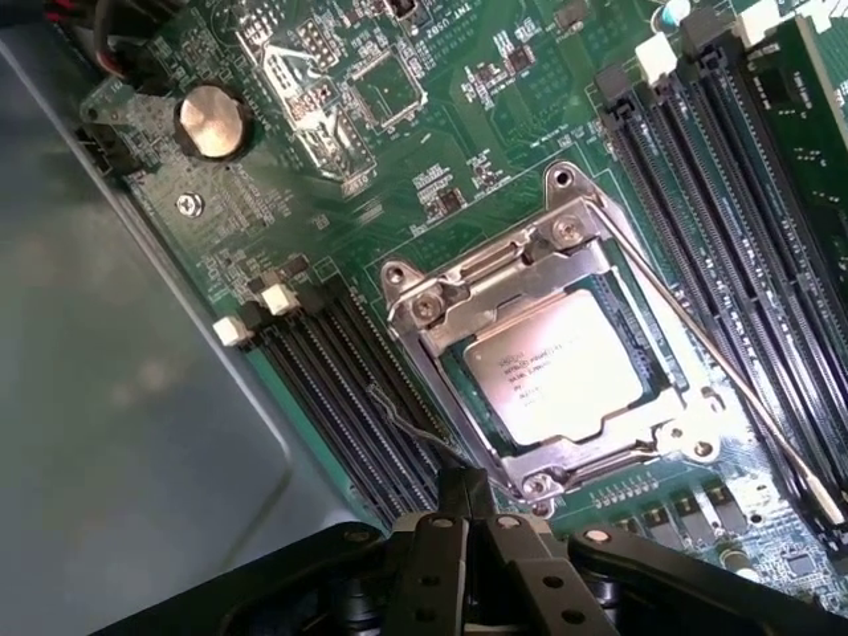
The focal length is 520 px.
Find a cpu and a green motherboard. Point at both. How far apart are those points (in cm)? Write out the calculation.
Cpu: pixel (567, 369), depth ~ 15.3 cm
Green motherboard: pixel (398, 159), depth ~ 15.0 cm
Difference across the image ~ 7.8 cm
Depth difference = 15.3 - 15.0 = 0.3 cm
Distance = sqrt(difference across the image**2 + depth difference**2) = sqrt(7.8**2 + 0.3**2) = 7.8 cm
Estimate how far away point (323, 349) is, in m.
0.172
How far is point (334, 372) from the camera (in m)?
0.175
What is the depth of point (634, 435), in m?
0.158
